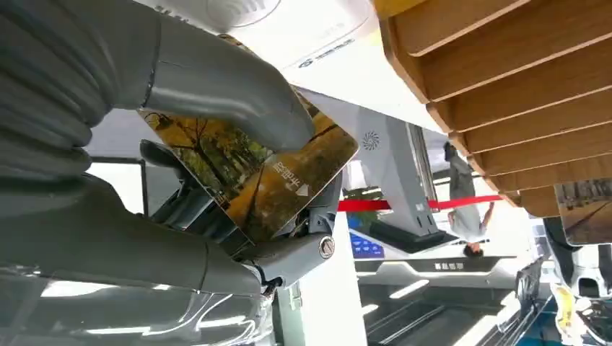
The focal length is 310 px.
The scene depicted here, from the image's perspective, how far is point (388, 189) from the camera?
1.457m

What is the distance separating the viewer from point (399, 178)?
1.406 meters

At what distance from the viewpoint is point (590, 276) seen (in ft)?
4.980

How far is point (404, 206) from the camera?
4.552ft

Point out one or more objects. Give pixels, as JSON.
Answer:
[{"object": "card", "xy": [278, 179]}]

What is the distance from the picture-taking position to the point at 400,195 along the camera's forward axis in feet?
4.597
